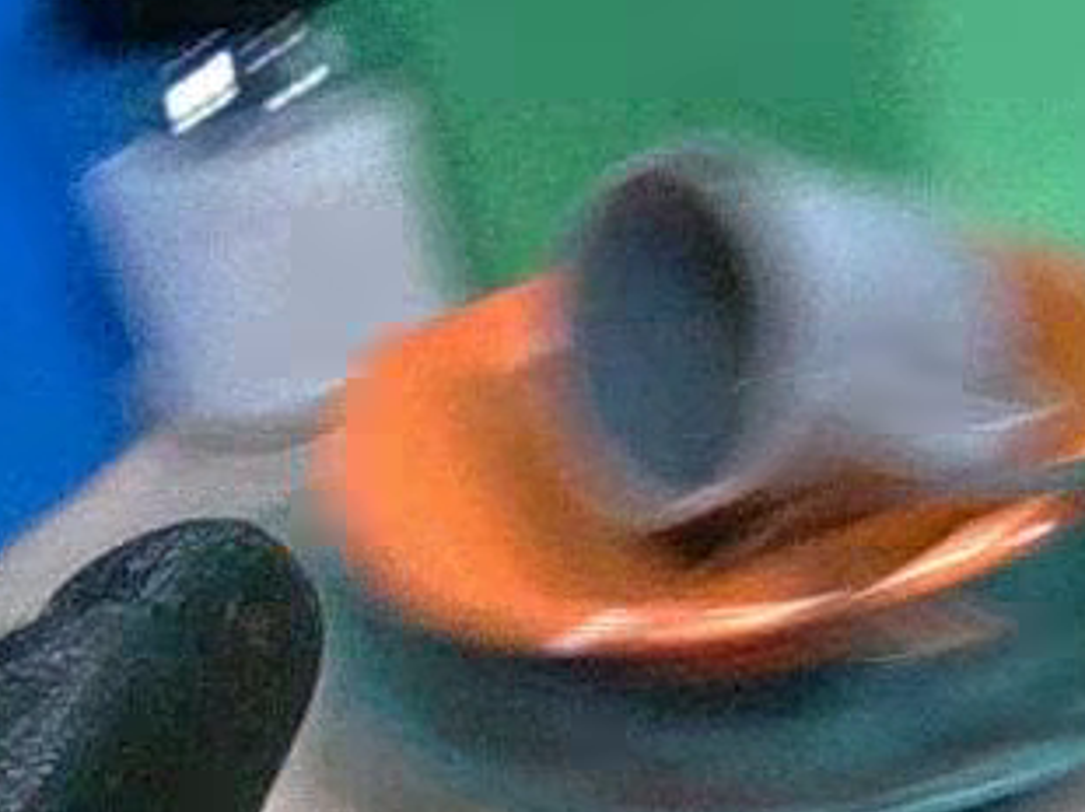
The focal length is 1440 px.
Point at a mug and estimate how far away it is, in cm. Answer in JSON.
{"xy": [778, 334], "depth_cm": 26.5}
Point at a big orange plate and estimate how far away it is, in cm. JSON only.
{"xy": [453, 505], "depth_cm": 32.5}
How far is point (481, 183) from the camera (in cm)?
49.8
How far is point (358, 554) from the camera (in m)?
0.30
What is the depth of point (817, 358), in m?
0.26
